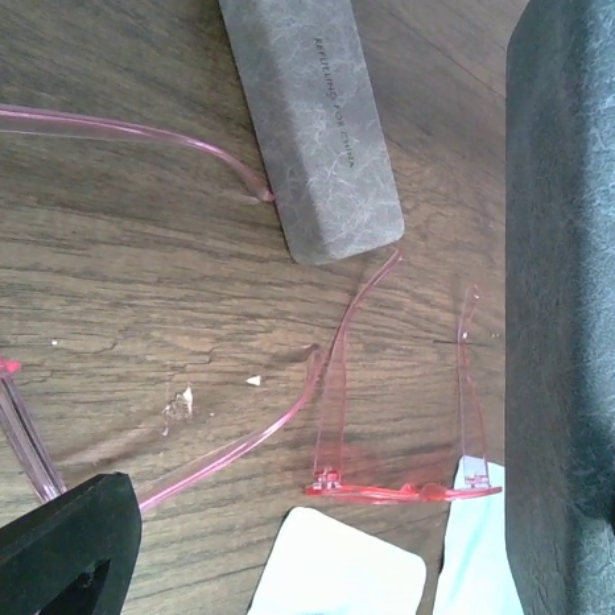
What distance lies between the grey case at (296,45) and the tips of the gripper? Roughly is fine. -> The grey case at (296,45) is 234 mm away.
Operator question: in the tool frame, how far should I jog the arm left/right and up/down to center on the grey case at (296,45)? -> It's 39 mm left and 85 mm up in the gripper's frame.
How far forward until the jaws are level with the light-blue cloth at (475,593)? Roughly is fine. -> Around 193 mm forward.
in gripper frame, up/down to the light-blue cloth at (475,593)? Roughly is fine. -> 285 mm down.
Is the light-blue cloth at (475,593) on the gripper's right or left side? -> Going by the photo, right.
